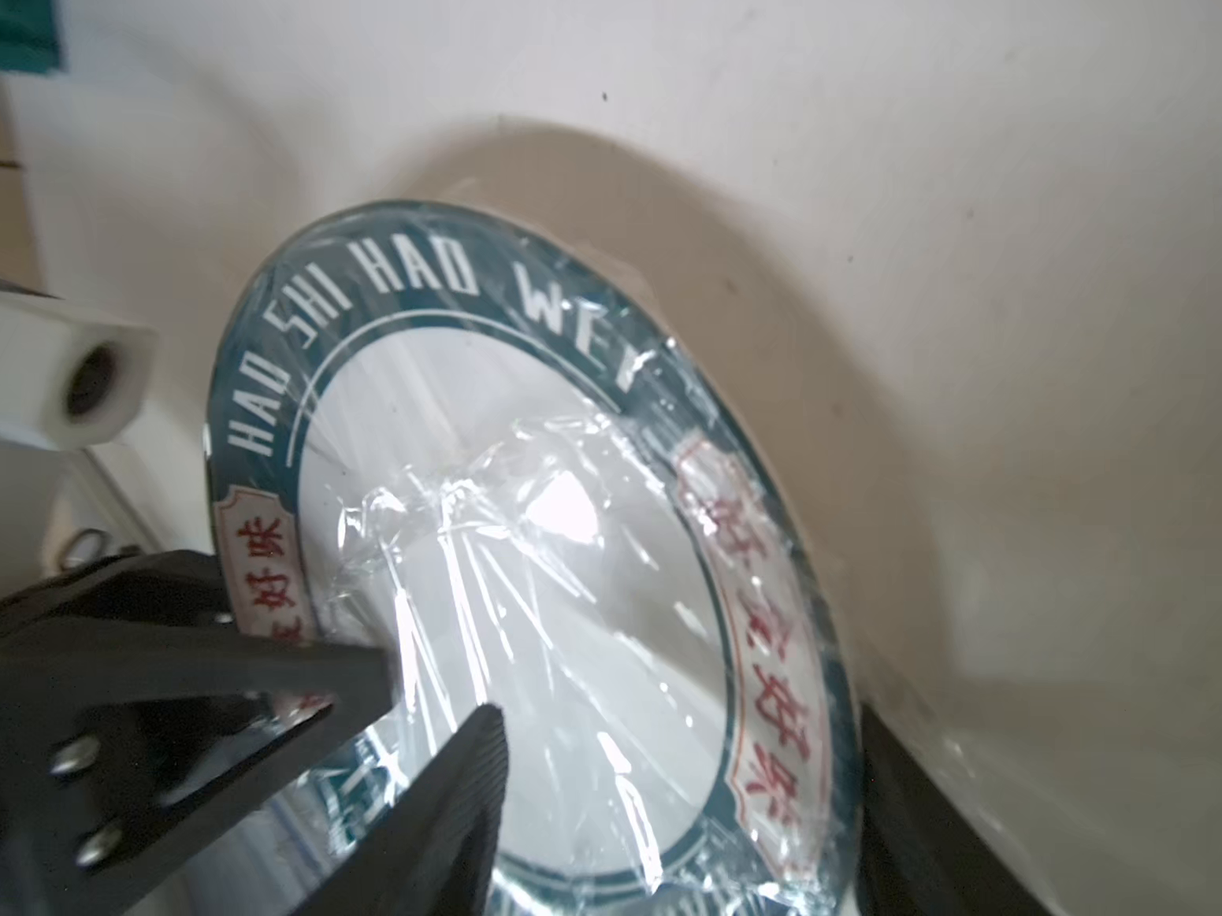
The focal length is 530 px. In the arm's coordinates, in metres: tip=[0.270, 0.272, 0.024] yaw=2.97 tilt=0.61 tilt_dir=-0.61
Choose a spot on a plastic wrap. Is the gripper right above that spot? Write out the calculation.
Plastic wrap: at (496, 497)
Going straight down, the gripper lands at: (695, 696)
Gap right in the image ≈ -0.049 m
Gap up in the image ≈ 0.032 m
Image right, in the arm's axes = (cos(yaw), sin(yaw)) = (cos(2.97), sin(2.97)) = (-0.985, 0.171)
Image up, in the arm's axes = (-sin(yaw), cos(yaw)) = (-0.171, -0.985)
Move = gap right × image right + gap up × image up = -0.049 × (-0.985, 0.171) + 0.032 × (-0.171, -0.985) = (0.043, -0.040) m
New position = tip + move = (0.270, 0.272) + (0.043, -0.040) = (0.313, 0.232) m
Length of the move = √(0.043² + (-0.040)²) = 0.059 m
Lined up (within 0.02 m)? 0.059 ≥ 0.02, so no
